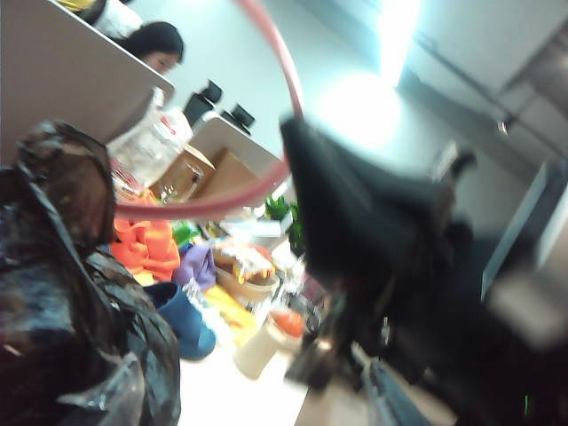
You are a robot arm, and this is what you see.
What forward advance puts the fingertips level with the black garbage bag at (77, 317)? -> 4.6 centimeters
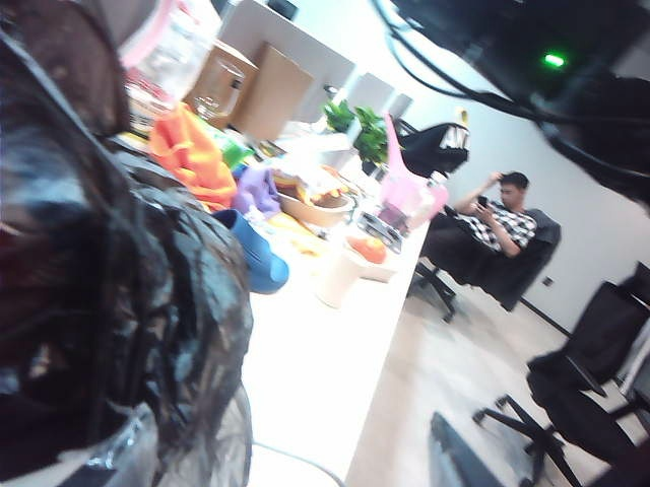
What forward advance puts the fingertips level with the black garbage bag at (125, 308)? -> 3.7 centimeters
